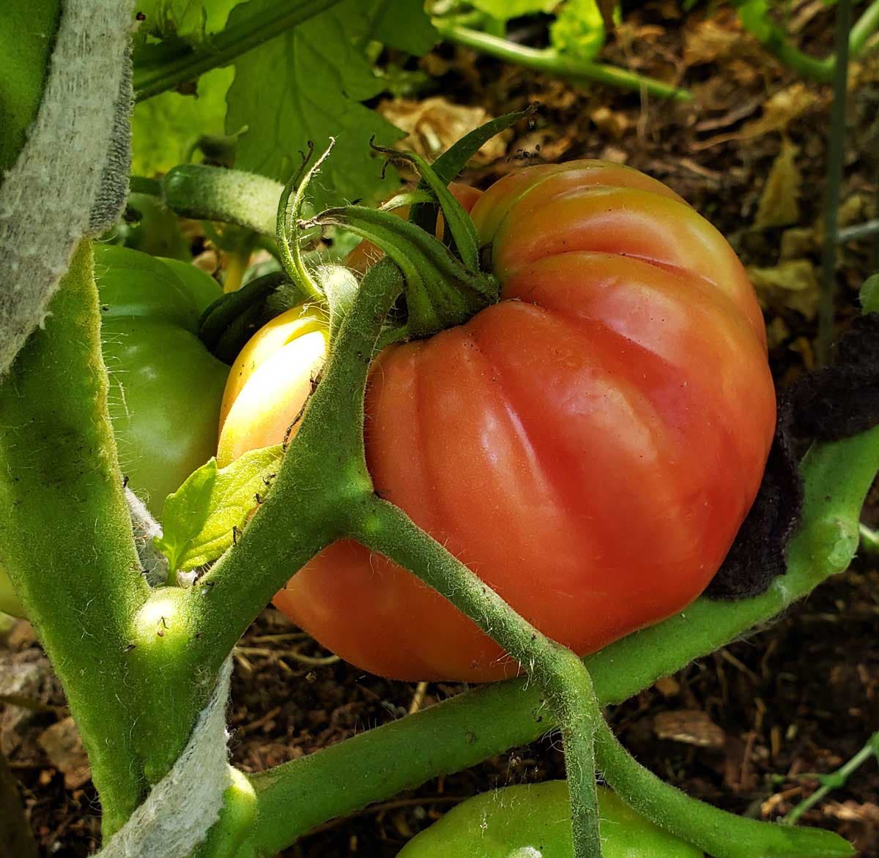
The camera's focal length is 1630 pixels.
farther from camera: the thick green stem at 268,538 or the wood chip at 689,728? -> My answer is the wood chip.
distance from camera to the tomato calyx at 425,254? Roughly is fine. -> 26 centimeters from the camera.
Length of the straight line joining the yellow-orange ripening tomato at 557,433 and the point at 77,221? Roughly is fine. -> Around 8 centimeters.
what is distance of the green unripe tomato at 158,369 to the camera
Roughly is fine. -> Around 32 centimeters.
